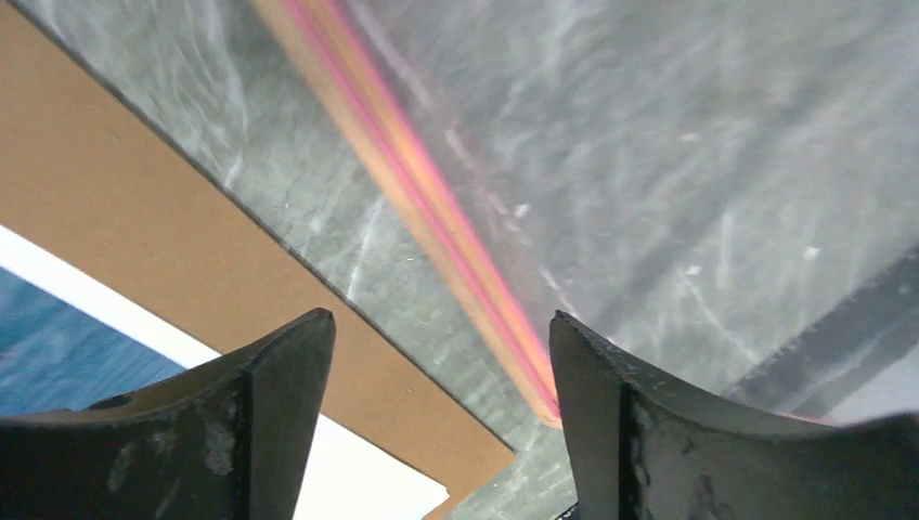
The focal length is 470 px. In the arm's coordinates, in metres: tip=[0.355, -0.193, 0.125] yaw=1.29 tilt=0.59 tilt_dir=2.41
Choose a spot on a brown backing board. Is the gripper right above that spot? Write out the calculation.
Brown backing board: pixel (106, 197)
Spot straight below the gripper: (390, 224)
Gap right in the image ≈ -0.125 m
Gap up in the image ≈ 0.023 m
Image right, in the arm's axes = (cos(yaw), sin(yaw)) = (cos(1.29), sin(1.29)) = (0.277, 0.961)
Image up, in the arm's axes = (-sin(yaw), cos(yaw)) = (-0.961, 0.277)
Move = gap right · image right + gap up · image up = -0.125 · (0.277, 0.961) + 0.023 · (-0.961, 0.277) = (-0.057, -0.114) m
Target = tip + move = (0.355, -0.193) + (-0.057, -0.114) = (0.298, -0.307) m
Length of the move = √((-0.057)² + (-0.114)²) = 0.127 m
Lined up (within 0.02 m)? 0.127 ≥ 0.02, so no
